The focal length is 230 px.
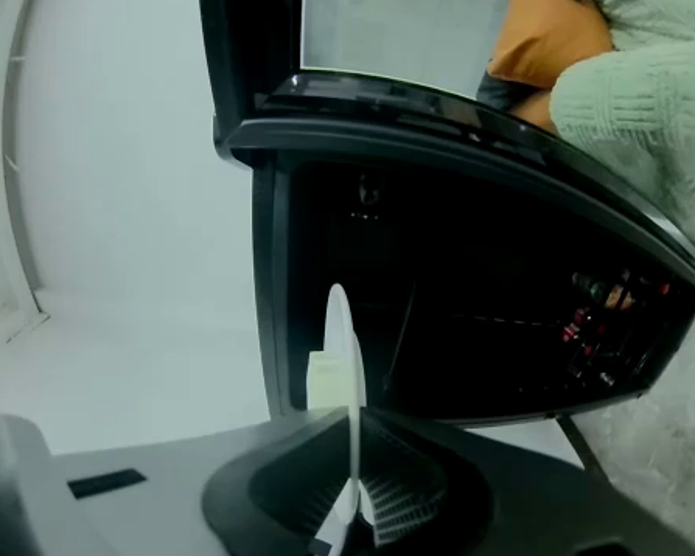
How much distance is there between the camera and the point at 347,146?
0.386 ft

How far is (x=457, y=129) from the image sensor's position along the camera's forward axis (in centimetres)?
11.3

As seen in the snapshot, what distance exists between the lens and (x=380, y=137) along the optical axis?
11.3 cm

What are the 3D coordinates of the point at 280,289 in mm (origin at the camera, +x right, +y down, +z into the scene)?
(-69, 11, 237)

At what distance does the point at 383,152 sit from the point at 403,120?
0.068 feet

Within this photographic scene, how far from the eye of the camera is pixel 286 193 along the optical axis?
0.198m

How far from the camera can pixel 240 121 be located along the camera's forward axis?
0.357 ft

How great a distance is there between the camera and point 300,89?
0.107 m

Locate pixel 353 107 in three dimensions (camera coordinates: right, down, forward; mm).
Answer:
(2, -89, 110)

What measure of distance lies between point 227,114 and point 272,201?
94 millimetres

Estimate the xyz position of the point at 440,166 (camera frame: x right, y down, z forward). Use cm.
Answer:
(5.2, -6.4, 12.1)

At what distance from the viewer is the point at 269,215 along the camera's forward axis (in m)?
0.205

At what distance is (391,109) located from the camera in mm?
111

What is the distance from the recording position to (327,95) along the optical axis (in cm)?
10.8
